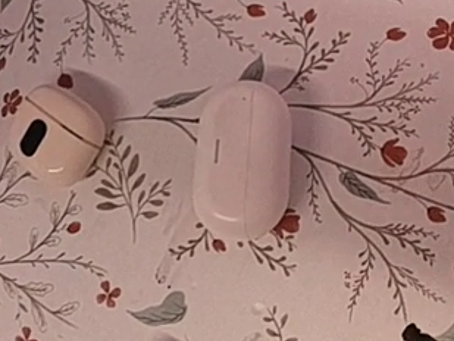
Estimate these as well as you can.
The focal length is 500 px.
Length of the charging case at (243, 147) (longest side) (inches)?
around 2.5 inches
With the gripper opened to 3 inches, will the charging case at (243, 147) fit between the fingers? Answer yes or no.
Yes.
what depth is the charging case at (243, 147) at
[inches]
About 7.7 inches from the camera.
